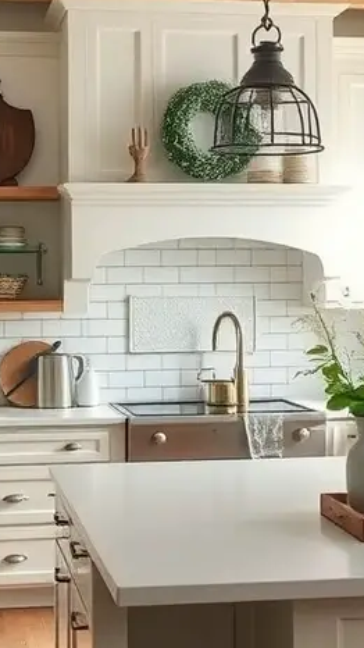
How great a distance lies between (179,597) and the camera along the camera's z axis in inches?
103

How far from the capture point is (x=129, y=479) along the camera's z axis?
13.1ft

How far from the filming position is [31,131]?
618 cm

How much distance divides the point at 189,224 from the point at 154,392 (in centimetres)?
90

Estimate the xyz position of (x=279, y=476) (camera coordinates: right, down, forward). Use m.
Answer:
(0.29, 0.45, 4.09)

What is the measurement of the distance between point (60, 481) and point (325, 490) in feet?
2.51

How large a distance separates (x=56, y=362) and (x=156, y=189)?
2.95 ft

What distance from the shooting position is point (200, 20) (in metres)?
5.97

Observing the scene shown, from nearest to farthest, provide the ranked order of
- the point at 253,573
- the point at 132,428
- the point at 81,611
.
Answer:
the point at 253,573, the point at 81,611, the point at 132,428

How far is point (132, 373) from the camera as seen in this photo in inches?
252

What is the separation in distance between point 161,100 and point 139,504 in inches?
110

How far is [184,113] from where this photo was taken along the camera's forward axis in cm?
581

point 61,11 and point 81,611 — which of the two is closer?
point 81,611

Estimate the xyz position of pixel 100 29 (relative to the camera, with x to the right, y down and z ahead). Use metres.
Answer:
(-0.34, -1.24, 5.89)

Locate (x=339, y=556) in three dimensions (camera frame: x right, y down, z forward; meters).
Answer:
(0.33, 0.49, 2.90)

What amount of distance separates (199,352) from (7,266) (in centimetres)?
97

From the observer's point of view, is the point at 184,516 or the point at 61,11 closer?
the point at 184,516

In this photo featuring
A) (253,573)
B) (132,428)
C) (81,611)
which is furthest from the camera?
(132,428)

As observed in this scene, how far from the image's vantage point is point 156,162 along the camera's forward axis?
596 cm

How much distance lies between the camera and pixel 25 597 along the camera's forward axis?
19.4 ft

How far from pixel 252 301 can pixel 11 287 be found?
1.16m

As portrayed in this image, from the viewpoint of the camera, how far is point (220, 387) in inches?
239

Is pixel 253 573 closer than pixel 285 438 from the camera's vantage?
Yes
